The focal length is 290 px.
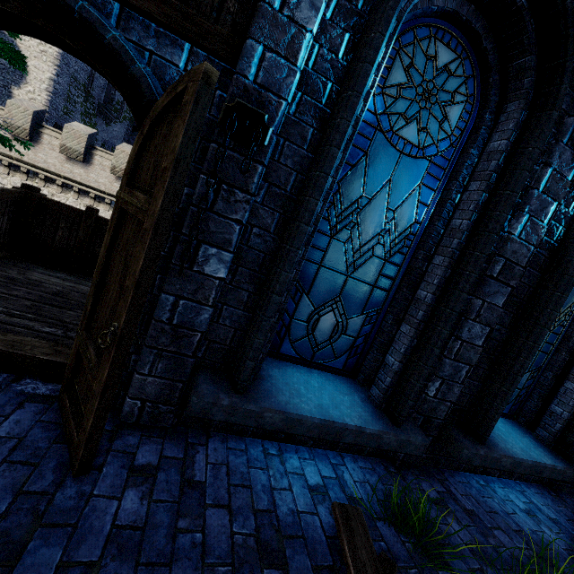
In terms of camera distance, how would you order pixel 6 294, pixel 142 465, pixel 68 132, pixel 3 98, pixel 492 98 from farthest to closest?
1. pixel 3 98
2. pixel 68 132
3. pixel 6 294
4. pixel 492 98
5. pixel 142 465

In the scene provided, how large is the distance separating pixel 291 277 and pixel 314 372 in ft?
4.37

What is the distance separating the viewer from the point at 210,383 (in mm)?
2414

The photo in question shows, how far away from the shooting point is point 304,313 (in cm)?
314

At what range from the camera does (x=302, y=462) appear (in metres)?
2.86

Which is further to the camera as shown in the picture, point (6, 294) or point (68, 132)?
point (68, 132)

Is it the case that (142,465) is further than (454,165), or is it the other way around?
(454,165)

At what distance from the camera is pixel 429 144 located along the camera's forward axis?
9.84ft

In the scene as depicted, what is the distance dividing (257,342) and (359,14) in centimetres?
265

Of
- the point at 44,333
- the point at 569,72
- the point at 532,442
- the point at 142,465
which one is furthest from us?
the point at 532,442

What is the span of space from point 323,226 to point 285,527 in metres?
2.58

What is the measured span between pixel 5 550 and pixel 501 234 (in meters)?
4.42

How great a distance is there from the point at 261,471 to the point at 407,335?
1.93 m

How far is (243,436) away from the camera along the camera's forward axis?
2877 mm

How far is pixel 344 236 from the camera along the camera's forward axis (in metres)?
3.03

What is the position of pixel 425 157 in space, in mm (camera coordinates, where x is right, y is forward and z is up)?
(1461, 3025, 1366)

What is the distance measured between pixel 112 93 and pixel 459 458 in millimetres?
44162

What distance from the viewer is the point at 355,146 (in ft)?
9.27

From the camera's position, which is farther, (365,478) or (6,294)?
(6,294)

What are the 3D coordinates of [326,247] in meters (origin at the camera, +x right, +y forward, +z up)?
(0.42, 3.01, 0.42)

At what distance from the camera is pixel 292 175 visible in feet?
7.75

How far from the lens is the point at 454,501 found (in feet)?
10.4

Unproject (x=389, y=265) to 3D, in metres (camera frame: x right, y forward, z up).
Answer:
(1.16, 3.24, 0.25)
